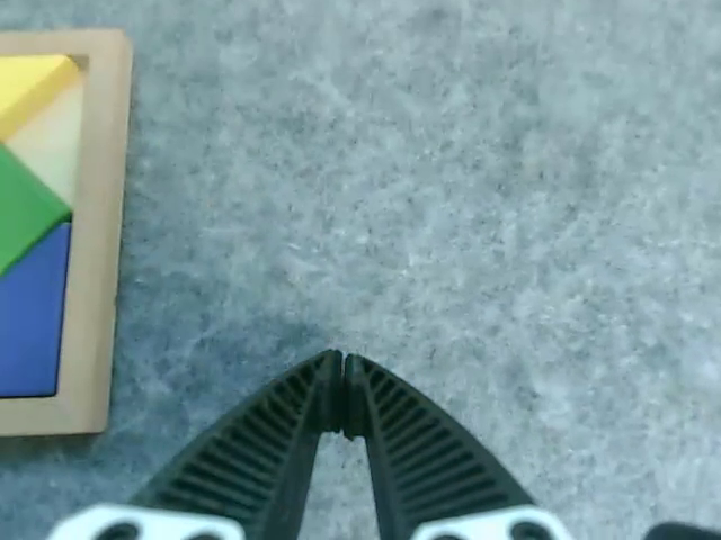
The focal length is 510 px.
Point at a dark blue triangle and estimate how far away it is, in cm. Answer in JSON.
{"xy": [34, 284], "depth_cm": 13.9}
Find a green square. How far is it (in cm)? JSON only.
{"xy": [30, 208], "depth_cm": 14.4}
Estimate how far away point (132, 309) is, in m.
0.147
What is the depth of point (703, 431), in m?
0.139
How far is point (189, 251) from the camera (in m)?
0.150
